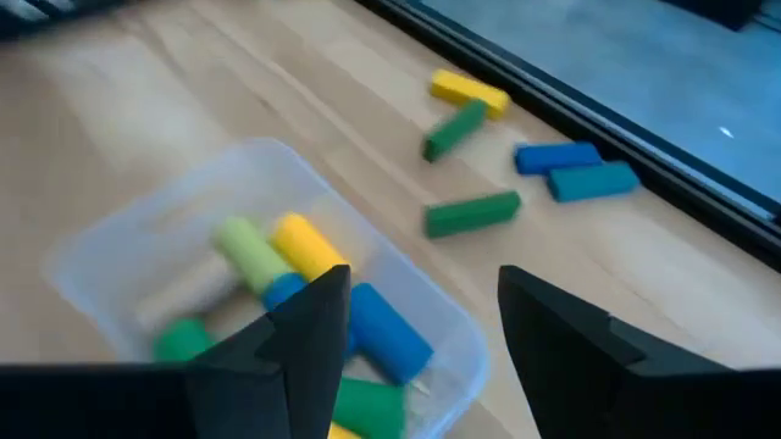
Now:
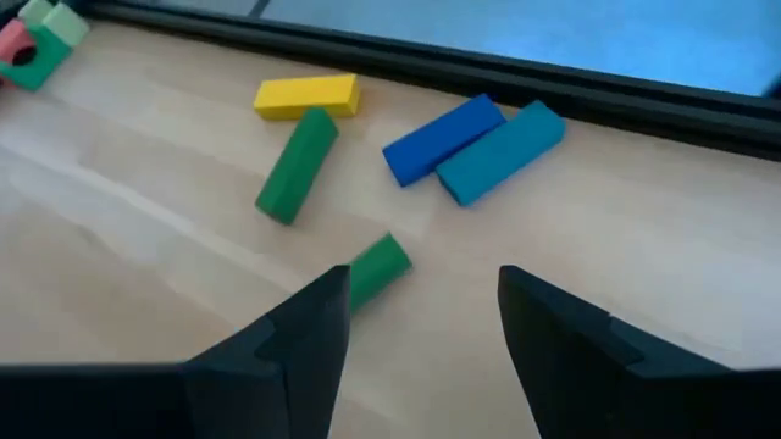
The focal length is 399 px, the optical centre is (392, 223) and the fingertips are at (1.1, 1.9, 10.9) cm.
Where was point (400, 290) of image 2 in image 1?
[501, 231]
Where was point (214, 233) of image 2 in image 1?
[371, 145]
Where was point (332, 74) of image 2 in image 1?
[485, 87]
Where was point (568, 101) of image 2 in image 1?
[643, 169]
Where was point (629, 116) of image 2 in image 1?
[681, 196]
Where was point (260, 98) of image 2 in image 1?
[436, 77]
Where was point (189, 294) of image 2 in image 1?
[344, 176]
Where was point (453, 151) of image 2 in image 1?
[561, 166]
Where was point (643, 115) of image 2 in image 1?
[691, 199]
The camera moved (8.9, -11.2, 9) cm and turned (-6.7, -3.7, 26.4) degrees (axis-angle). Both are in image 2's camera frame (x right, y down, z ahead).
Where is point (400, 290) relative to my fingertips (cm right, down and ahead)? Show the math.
In image 1: (501, 231)
Lens distortion: small
Corrected for the turn = (501, 231) rotated by (6.7, 3.7, -26.4) degrees = (511, 129)
Shift in y = 129 - 290 = -161 px
Pixels from centre = 129 - 223 = -94 px
Depth = (focal length * move down - pixels from centre * move ahead) / shift = (399 * (-11.2) - (-94) * 9) / (-161) = (-4468.8 - (-846)) / (-161) = -3622.8 / (-161) = 22.5 cm
Right of the camera = (x - centre x) * depth / focal length = (400 - 392) * 22.5 / 399 = 0.5 cm
Down from the camera = (y - centre y) * depth / focal length = (290 - 223) * 22.5 / 399 = 3.8 cm
From the fingertips = (right, down, depth) - fingertips = (0.5, 3.8, 22.5) - (1.1, 1.9, 10.9) = (-0.6, 1.9, 11.6) cm
If I closed now, would that point be between the fingertips? no
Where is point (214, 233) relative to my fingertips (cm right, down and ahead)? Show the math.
In image 1: (371, 145)
Lens distortion: small
Corrected for the turn = (371, 145) rotated by (6.7, 3.7, -26.4) degrees = (352, 110)
Shift in x = 352 - 214 = 138 px
Pixels from centre = 352 - 392 = -40 px
Depth = (focal length * move right - pixels from centre * move ahead) / shift = (399 * 8.9 - (-40) * 9) / 138 = (3551.1 - (-360)) / 138 = 3911.1 / 138 = 28.3 cm
Right of the camera: about -12.8 cm
Down from the camera: about 0.7 cm
From the fingertips = (right, down, depth) - fingertips = (-12.8, 0.7, 28.3) - (1.1, 1.9, 10.9) = (-13.9, -1.2, 17.4) cm
If I closed now, would that point be between the fingertips? no
